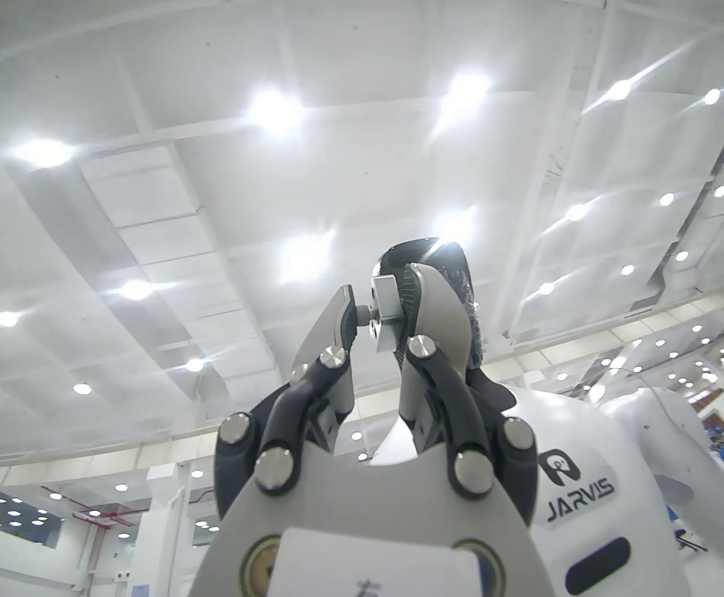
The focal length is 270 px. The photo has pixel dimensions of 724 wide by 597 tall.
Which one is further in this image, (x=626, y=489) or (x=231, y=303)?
(x=231, y=303)

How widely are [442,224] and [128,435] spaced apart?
22.630 feet

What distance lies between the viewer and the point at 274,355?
476.2 centimetres

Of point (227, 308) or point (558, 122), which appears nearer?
point (558, 122)

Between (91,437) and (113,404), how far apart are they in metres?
1.102

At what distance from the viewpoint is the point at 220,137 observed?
320.1 cm

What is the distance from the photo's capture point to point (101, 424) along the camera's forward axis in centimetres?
454.2

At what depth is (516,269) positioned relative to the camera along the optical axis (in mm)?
4353

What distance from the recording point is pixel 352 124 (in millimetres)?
3289

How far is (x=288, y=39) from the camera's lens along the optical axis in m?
2.833

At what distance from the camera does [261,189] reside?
3.533m

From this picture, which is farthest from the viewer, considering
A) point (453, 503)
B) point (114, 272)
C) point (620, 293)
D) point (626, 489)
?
point (620, 293)

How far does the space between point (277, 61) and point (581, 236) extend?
4746 mm

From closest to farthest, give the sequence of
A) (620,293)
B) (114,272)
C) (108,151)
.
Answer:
(108,151), (114,272), (620,293)

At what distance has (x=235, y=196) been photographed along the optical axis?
353.7 cm

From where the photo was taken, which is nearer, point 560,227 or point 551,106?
point 551,106

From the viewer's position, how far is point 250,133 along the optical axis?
3220mm

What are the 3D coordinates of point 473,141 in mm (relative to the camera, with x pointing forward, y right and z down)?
(3436, 1285, -1810)

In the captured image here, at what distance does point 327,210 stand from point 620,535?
3.861 m

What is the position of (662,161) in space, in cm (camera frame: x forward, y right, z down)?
(356.9, 400.2, -168.7)

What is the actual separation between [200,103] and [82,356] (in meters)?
4.376

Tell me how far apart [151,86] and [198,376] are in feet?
14.112

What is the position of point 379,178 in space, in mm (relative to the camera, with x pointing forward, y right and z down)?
(3625, 102, -1408)
